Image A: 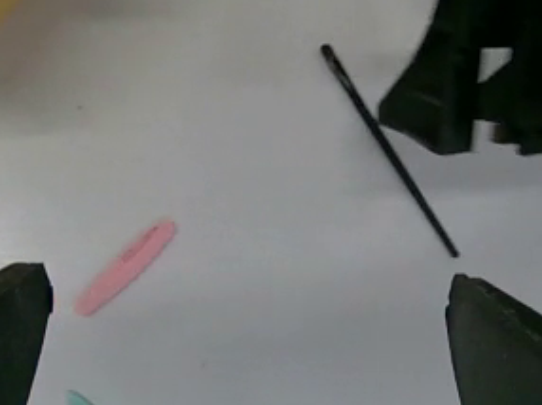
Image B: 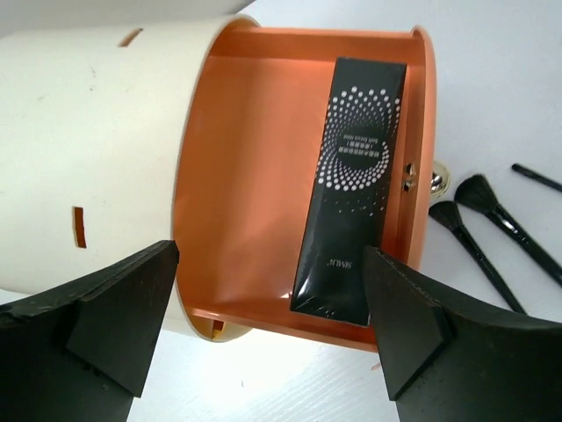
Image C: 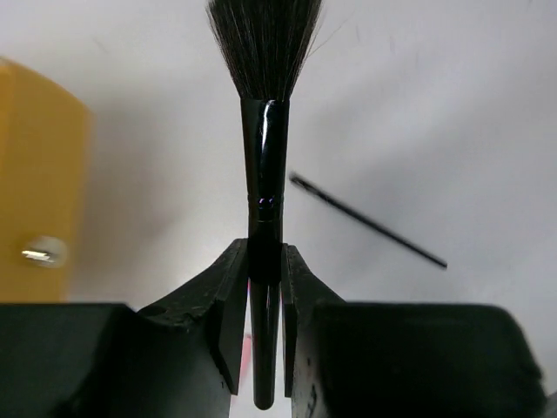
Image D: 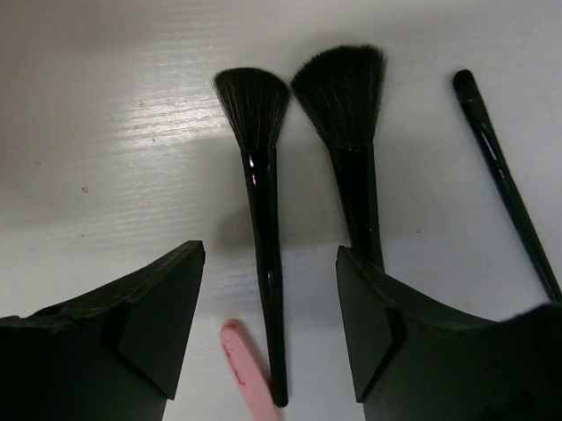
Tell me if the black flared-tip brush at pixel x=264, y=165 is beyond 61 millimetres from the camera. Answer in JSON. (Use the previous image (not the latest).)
{"result": true}
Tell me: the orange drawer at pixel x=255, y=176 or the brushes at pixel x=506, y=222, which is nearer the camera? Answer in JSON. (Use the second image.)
{"result": "orange drawer"}
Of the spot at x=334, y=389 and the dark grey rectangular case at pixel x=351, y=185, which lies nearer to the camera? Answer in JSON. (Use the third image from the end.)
{"result": "dark grey rectangular case at pixel x=351, y=185"}
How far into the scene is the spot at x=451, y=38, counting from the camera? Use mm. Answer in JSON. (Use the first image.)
{"result_mm": 346}
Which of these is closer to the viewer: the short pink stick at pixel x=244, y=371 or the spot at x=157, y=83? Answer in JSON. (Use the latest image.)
{"result": "spot at x=157, y=83"}
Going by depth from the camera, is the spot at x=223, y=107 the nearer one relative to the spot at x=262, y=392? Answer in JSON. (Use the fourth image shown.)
{"result": true}
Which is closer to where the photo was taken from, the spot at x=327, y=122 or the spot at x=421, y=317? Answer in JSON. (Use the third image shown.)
{"result": "spot at x=421, y=317"}
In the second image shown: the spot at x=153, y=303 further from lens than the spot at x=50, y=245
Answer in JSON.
{"result": false}
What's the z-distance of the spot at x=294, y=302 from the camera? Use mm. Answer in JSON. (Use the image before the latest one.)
{"result_mm": 83}
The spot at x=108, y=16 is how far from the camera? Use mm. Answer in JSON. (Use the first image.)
{"result_mm": 476}
